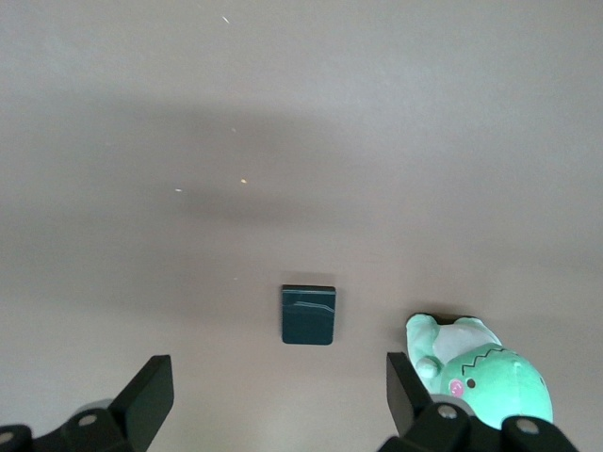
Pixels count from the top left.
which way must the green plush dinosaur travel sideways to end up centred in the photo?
Left

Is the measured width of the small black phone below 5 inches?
Yes

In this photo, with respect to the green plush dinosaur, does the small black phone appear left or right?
Left

